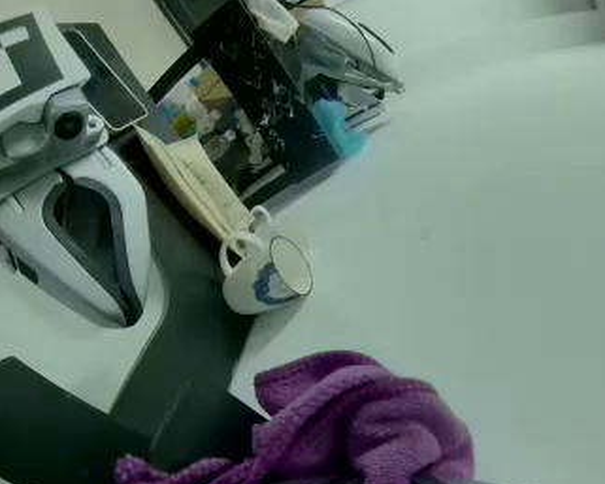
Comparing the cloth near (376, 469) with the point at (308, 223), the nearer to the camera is the cloth near (376, 469).
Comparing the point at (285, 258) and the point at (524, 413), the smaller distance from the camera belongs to the point at (524, 413).
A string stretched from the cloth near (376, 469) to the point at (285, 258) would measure 284 mm.
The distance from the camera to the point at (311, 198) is 736 mm.
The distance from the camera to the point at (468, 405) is 127 mm.
